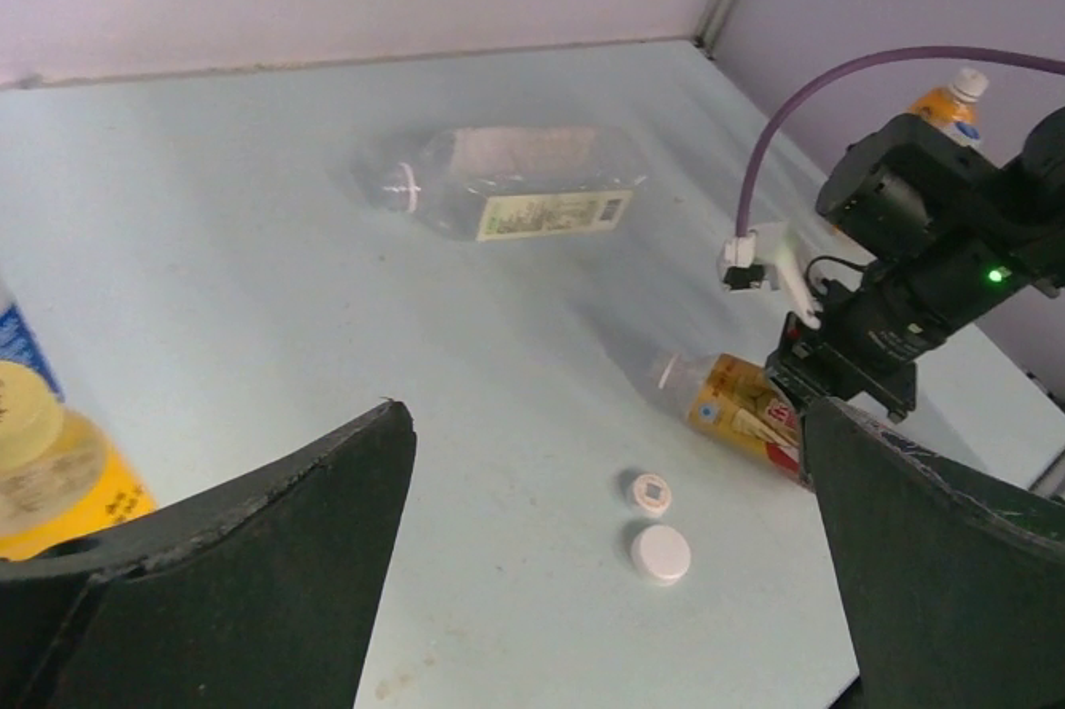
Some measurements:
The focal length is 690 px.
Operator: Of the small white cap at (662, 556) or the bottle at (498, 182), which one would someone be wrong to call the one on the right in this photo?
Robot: the bottle
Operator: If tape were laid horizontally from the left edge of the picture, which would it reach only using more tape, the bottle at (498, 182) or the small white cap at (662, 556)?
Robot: the small white cap
